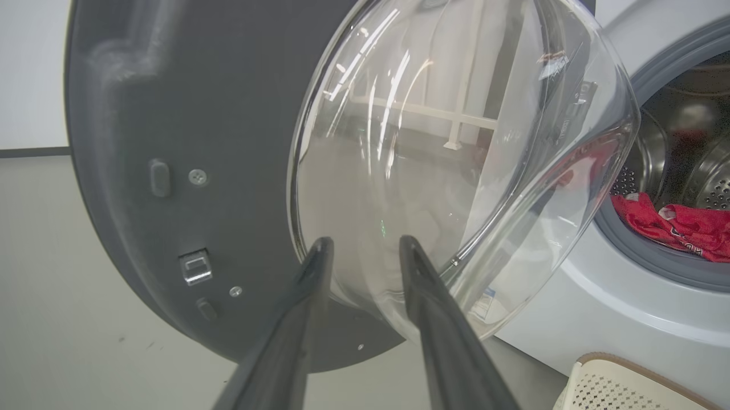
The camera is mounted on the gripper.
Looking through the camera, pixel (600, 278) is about 45 centimeters away.
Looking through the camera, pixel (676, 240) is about 42 centimeters away.
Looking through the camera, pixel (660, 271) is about 39 centimeters away.
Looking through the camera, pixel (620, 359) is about 46 centimeters away.
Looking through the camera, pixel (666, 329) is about 40 centimeters away.
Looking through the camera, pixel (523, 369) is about 58 centimeters away.
